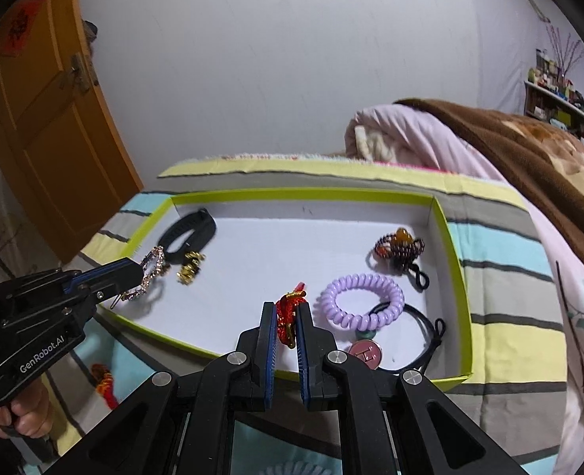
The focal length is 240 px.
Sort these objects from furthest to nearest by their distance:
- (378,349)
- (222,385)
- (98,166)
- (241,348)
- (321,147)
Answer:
(321,147) > (98,166) > (378,349) > (241,348) > (222,385)

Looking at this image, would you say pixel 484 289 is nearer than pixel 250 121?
Yes

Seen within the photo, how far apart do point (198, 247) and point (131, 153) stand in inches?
50.34

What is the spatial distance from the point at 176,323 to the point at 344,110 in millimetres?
1242

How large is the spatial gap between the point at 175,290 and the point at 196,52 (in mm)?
1143

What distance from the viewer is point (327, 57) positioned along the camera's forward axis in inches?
36.11

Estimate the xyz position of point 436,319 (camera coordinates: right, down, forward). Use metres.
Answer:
(0.095, 0.051, 0.132)

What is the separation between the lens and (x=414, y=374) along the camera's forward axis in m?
0.065

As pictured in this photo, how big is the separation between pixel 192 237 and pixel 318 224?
0.384 feet

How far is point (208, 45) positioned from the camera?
0.802 m

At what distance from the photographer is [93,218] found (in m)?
0.942

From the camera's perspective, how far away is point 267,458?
9.2cm

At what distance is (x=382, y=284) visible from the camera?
155 mm

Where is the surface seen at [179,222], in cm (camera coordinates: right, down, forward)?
(-12.0, -1.7, 23.9)

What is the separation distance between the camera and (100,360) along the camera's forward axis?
0.143 metres

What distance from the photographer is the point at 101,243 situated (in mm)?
274

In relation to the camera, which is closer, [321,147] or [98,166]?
[98,166]

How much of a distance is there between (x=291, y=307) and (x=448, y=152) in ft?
1.319

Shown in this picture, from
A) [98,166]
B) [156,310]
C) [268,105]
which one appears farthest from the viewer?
[268,105]

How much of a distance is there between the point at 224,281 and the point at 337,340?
10.2 centimetres

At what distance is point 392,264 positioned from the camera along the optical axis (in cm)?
17.2

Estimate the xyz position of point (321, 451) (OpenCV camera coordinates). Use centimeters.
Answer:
(1.7, 11.4, 9.2)
